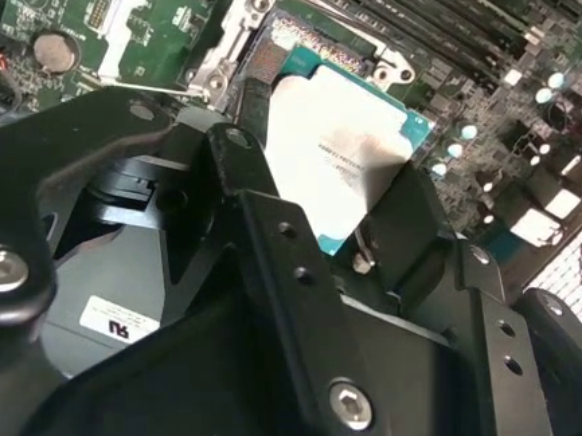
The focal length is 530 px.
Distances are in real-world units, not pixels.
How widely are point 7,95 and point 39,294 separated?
25.4 centimetres

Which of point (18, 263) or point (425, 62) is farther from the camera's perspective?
point (425, 62)

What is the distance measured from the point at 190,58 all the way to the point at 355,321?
0.705 feet

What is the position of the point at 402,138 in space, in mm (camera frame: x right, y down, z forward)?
(31, -22, 144)

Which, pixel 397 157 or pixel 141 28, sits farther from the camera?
pixel 141 28

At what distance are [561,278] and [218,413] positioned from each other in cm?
26.1

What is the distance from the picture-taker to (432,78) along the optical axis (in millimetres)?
272

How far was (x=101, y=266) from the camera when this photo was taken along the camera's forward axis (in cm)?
23.4

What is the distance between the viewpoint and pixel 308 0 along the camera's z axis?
0.235 meters

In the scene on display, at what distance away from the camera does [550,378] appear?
0.105 m

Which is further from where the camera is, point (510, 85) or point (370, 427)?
point (510, 85)

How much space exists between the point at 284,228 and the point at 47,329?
0.141 metres

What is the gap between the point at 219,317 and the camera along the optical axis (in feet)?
0.252

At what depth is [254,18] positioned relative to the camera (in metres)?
0.252

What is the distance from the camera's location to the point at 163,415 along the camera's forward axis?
61 mm

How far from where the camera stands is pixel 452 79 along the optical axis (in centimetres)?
27.2

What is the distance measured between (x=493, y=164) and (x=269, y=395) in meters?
0.263

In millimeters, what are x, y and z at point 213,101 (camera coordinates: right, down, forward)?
(-41, -62, 277)

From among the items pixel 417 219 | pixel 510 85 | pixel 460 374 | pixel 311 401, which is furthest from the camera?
pixel 510 85

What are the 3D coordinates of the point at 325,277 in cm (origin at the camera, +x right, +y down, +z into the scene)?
(0.5, 0.9, 8.3)

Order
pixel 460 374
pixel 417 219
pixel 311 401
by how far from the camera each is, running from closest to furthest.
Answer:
pixel 311 401
pixel 460 374
pixel 417 219

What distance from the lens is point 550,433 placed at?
77 mm
